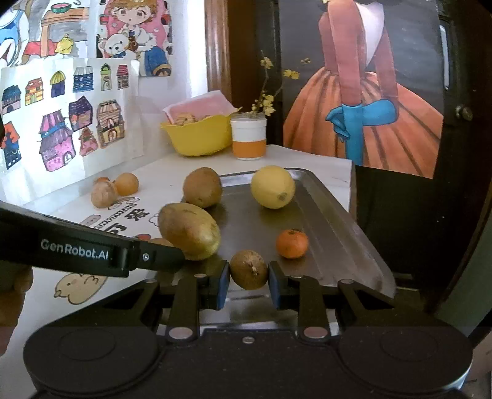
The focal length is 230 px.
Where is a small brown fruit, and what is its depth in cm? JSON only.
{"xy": [248, 269], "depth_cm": 13.2}
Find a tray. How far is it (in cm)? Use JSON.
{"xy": [338, 242], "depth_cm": 22.4}
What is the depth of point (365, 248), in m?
0.19
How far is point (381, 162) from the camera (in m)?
0.72
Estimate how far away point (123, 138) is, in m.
0.47
